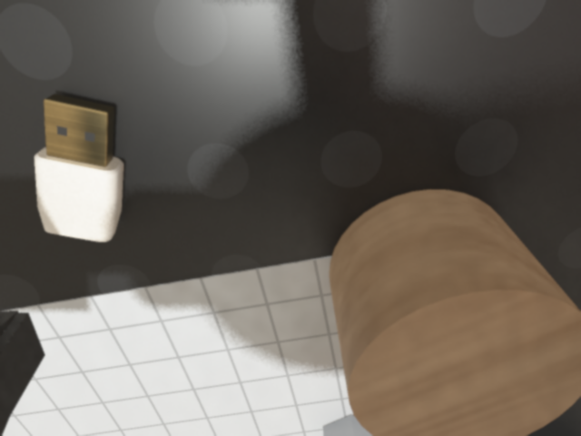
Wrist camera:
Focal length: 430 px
(1) Please determine whether the surface at [516, 191] is closer to the camera than the surface at [108, 25]. (yes/no)
Solution: no
(2) Which is the far one, the surface at [210, 143] or the surface at [200, 402]? Answer in a sentence.
Solution: The surface at [200, 402] is more distant.
(3) Depth to the cylinder at [450, 322], please. Tell me briefly.
Solution: Estimated at 2.9 in.
